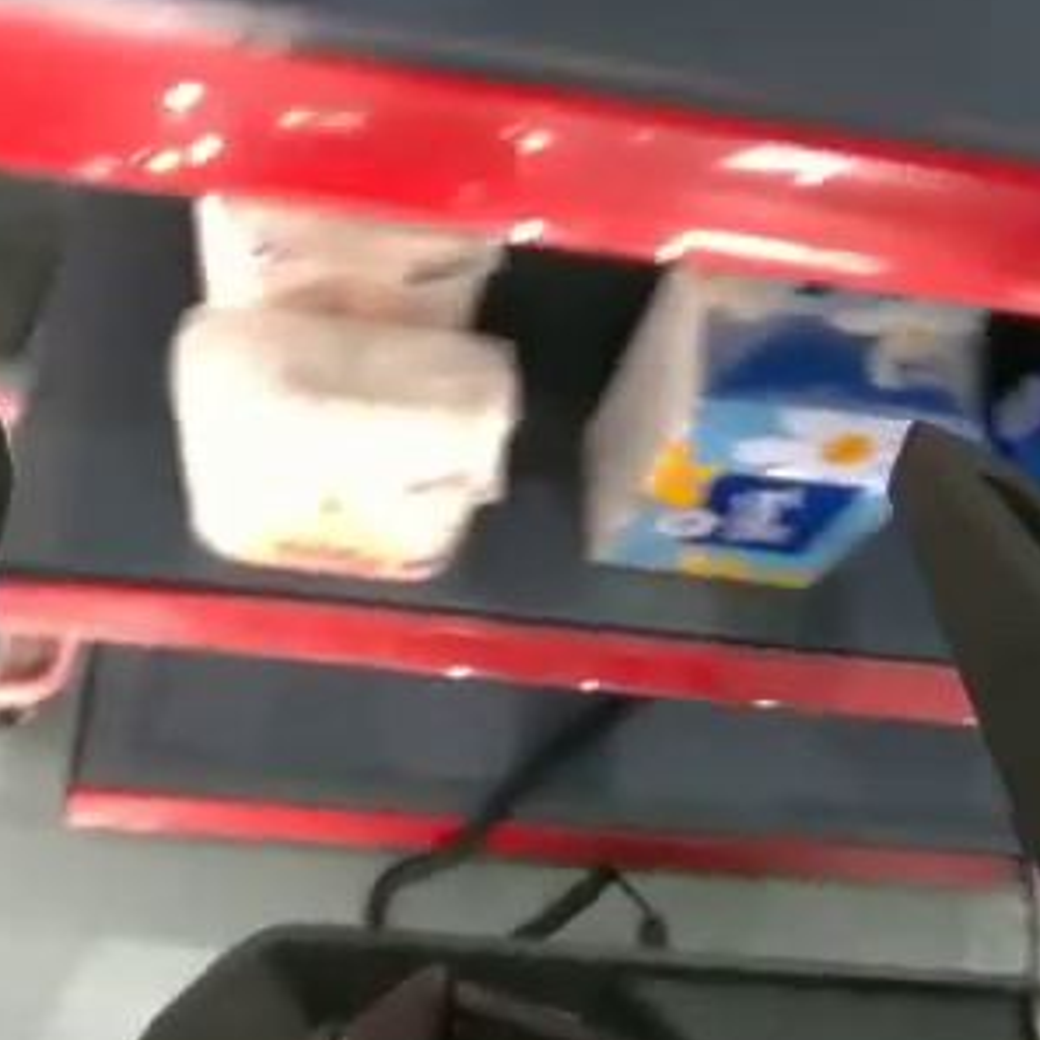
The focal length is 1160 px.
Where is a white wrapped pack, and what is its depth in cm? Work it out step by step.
Pixel: (344, 435)
Opposite edges: (180, 428), (500, 464)
Span in pixels = √((500 - 180)² + (464 - 428)²) = 322 px
Real span ≈ 16.2 cm
Depth = focal length × real span / span in pixels = 1160 × 16.2 / 322 = 58.4 cm
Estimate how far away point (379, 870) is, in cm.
113.7
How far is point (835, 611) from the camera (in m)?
0.71
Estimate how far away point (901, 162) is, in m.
0.30
